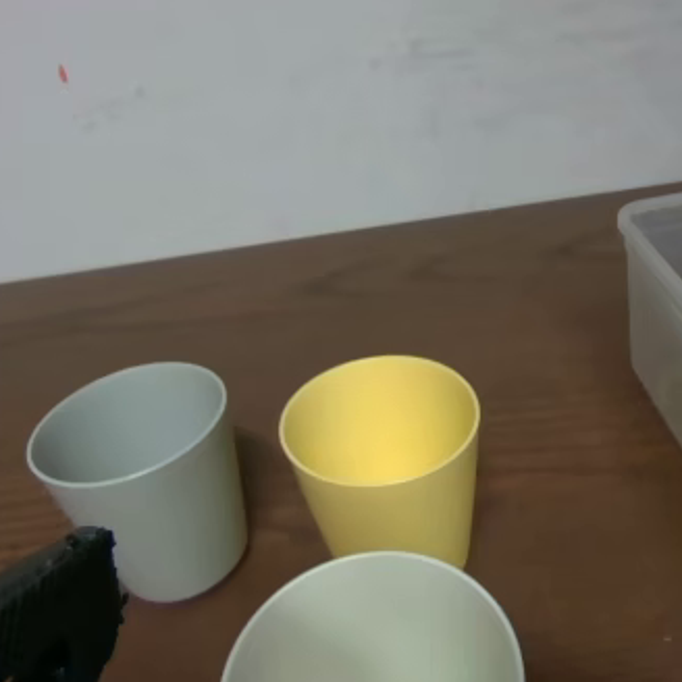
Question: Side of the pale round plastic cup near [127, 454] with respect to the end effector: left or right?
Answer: My answer: left.

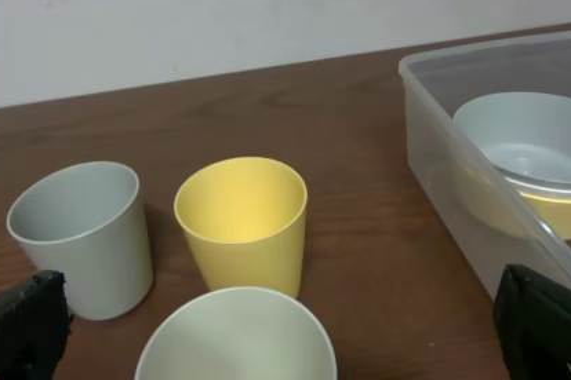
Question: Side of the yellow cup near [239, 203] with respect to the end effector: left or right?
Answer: My answer: left.

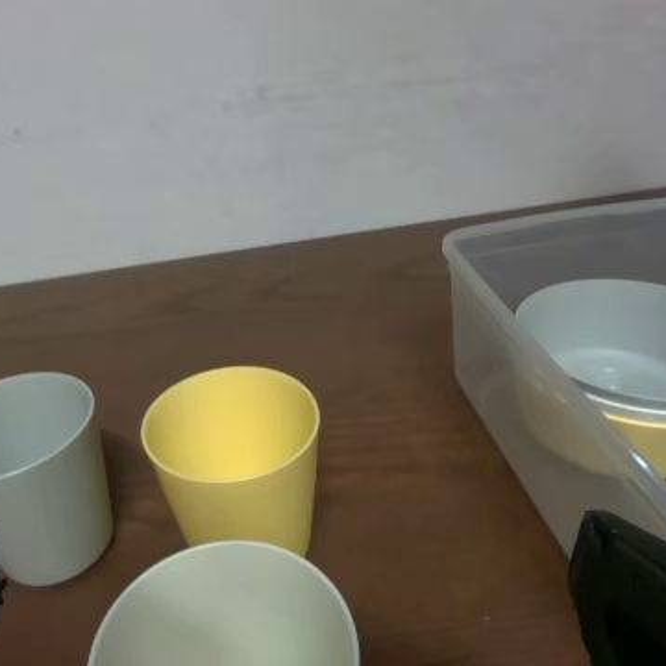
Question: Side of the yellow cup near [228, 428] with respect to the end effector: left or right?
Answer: My answer: left.

